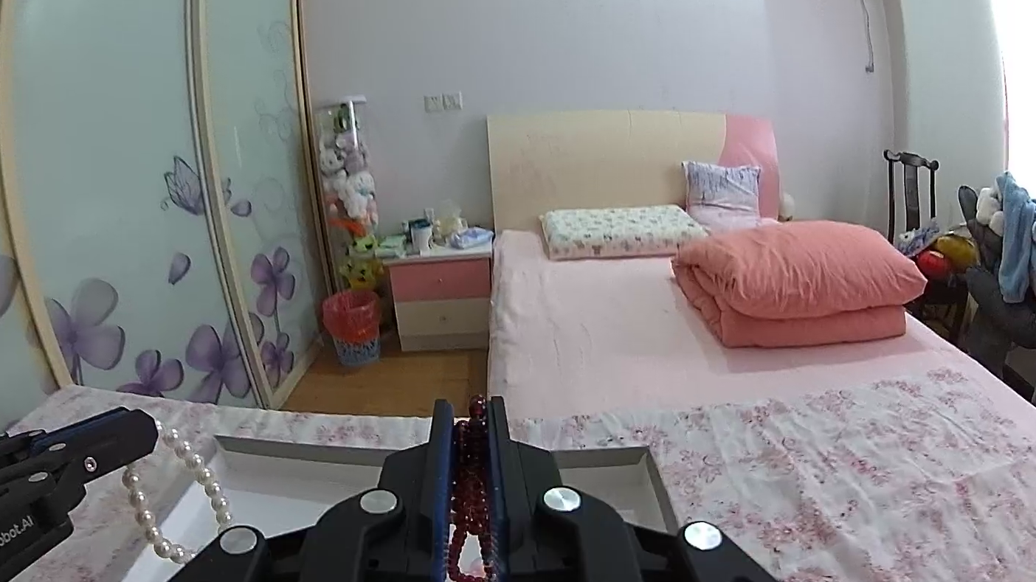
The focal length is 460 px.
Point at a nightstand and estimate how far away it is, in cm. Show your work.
Location: (443, 286)
Edge pixels: (438, 247), (442, 349)
Span in pixels = sqrt((442 - 438)^2 + (349 - 247)^2) = 102 px
Physical span ≈ 46.4 cm
Depth = focal length * physical span / span in pixels = 460 * 46.4 / 102 = 209.3 cm
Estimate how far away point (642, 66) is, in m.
1.87
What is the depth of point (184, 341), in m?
1.22
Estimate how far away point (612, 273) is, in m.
1.55
